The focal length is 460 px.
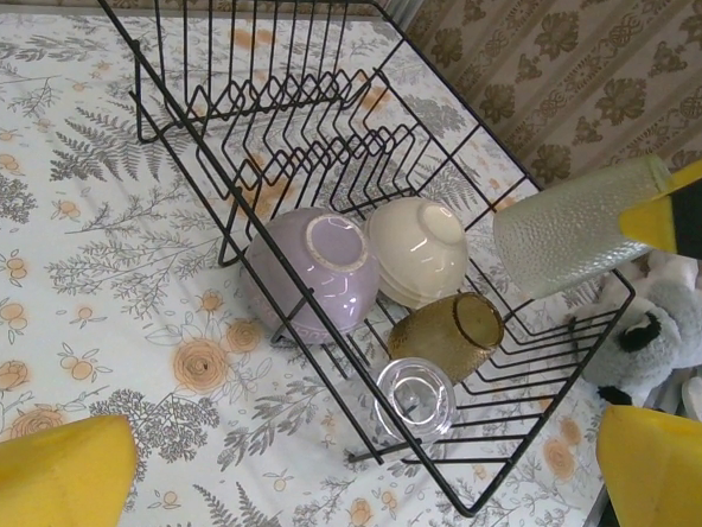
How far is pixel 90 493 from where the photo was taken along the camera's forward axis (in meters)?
0.081

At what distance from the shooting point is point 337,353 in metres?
0.407

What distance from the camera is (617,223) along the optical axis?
0.312 m

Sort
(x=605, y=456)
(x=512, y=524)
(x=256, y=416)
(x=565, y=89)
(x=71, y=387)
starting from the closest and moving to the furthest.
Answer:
(x=605, y=456) → (x=71, y=387) → (x=256, y=416) → (x=512, y=524) → (x=565, y=89)

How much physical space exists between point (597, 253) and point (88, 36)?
0.519m

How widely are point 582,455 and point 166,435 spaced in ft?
1.346

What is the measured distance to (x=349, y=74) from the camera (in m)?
0.662

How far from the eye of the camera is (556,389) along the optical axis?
0.511 m

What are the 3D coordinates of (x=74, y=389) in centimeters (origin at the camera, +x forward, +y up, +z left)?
(30.0, -8.2, 18.1)

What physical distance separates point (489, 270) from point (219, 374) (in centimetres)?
35.5

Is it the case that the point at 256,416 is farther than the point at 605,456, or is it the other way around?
the point at 256,416

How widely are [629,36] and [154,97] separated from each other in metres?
0.631

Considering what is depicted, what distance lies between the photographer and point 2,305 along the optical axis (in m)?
0.307

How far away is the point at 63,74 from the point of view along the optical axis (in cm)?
43.1

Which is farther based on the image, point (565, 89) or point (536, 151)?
point (536, 151)

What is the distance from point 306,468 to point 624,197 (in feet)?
0.969

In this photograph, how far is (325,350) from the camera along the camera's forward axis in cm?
40.1

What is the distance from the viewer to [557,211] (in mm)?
333

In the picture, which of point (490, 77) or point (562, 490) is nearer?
point (562, 490)

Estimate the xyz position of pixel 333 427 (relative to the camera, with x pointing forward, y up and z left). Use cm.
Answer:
(36.8, -13.1, 1.4)

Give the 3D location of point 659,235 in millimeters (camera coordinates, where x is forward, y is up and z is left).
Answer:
(276, 17, -187)

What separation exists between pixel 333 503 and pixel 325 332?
0.408 feet

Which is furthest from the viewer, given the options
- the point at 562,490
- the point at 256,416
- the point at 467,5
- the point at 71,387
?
the point at 467,5
